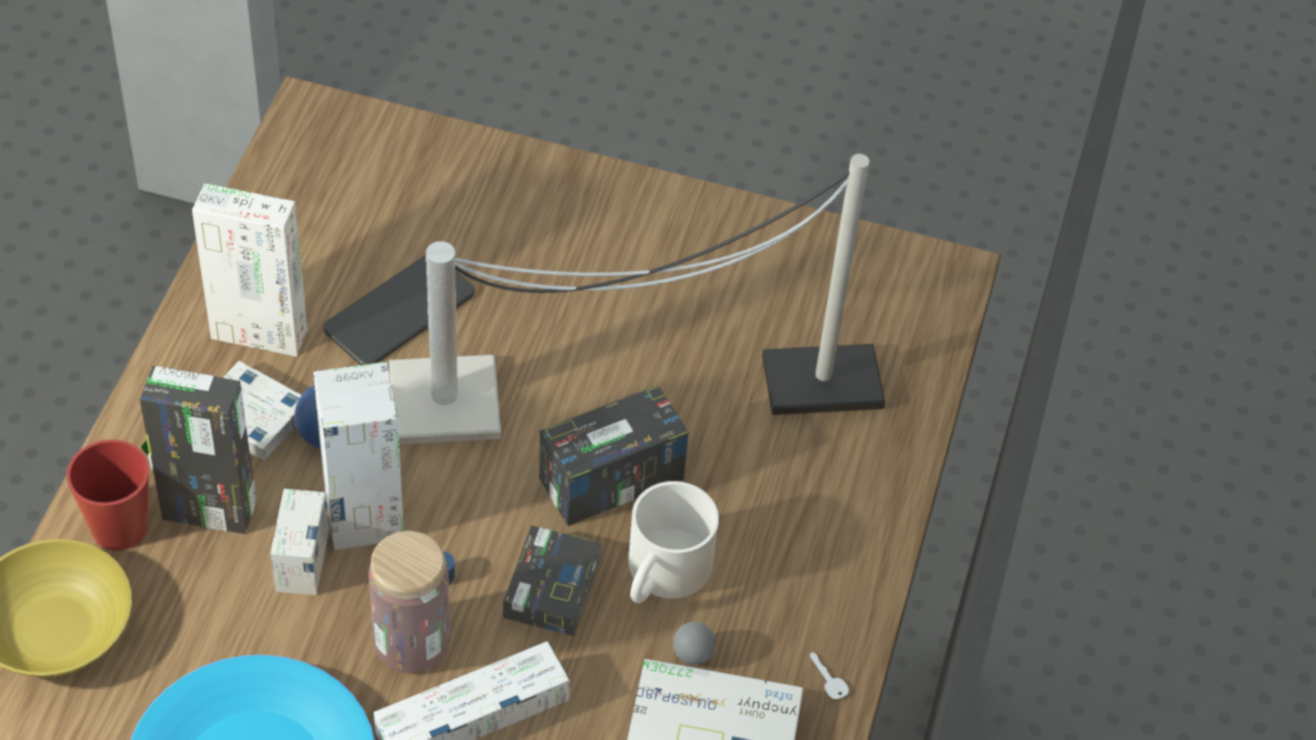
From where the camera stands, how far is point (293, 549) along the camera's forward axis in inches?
89.81

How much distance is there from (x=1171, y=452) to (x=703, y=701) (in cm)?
141.5

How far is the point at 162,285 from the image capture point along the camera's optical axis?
3.57m

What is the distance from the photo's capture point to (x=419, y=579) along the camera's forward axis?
7.148 ft

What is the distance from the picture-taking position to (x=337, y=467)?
2.26 metres

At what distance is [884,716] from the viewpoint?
3.19 metres

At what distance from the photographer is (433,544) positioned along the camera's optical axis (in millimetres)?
2203

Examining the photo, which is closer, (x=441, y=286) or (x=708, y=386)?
(x=441, y=286)

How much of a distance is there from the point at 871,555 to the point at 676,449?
0.22 meters

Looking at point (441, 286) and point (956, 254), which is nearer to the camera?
point (441, 286)

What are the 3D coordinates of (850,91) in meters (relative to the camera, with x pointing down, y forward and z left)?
(-0.440, 3.888, -0.303)

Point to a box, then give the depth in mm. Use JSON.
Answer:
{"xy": [612, 454], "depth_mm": 2348}

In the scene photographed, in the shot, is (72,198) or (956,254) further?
(72,198)

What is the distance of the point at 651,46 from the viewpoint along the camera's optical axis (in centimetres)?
392.8

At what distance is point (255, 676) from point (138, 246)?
1.49 metres

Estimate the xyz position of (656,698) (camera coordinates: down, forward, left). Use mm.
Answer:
(301, 2255, 1)

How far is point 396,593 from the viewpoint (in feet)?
7.14

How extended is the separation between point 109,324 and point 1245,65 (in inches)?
72.41
